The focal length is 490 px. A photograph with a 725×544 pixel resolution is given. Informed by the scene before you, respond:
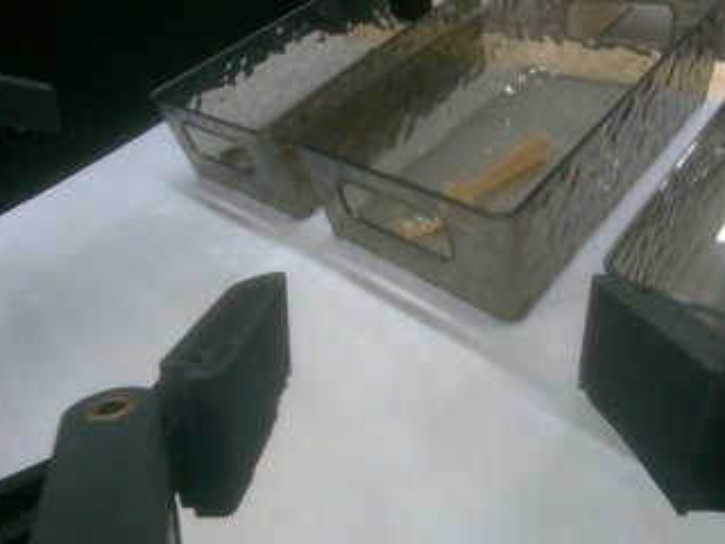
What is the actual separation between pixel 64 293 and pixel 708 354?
41.0 centimetres

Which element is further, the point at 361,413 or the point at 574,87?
the point at 574,87

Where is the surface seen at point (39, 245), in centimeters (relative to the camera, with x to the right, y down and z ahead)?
(-27.3, -2.2, 43.2)

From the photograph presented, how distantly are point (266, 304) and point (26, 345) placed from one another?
34.0cm

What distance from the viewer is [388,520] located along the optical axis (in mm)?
206

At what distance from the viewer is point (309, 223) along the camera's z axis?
1.187ft

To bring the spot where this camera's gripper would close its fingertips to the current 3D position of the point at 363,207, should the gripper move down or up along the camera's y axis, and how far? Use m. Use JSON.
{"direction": "up", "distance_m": 0.045}

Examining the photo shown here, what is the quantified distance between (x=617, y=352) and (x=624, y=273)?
0.121 metres

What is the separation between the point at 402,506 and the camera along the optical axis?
0.208 m

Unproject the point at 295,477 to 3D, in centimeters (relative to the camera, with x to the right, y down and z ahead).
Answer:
(-3.1, 9.5, 23.0)

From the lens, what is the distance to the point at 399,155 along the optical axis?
363 mm

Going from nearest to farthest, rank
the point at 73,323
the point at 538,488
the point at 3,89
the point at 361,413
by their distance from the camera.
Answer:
the point at 538,488 → the point at 361,413 → the point at 3,89 → the point at 73,323

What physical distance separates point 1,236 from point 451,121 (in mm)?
410

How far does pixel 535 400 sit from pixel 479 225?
0.281 feet

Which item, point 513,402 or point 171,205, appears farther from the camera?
point 171,205

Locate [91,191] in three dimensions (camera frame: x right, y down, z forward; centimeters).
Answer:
(-25.3, -7.5, 47.5)

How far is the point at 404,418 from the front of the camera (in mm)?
236

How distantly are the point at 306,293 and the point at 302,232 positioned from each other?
0.061 m

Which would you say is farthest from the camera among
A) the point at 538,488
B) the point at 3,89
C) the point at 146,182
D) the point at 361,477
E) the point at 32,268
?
the point at 146,182

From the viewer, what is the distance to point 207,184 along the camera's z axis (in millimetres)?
434

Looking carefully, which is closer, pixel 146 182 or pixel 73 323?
pixel 73 323

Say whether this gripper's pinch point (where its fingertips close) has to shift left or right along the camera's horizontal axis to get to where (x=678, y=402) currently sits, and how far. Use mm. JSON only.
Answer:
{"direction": "right", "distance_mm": 30}

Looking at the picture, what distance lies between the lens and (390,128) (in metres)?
0.345

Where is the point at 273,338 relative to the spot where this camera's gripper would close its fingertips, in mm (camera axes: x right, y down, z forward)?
(-31, 5, -26)

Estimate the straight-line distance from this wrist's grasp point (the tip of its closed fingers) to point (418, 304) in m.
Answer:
0.172

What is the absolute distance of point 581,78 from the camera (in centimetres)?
40.4

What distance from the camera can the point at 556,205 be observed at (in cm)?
22.8
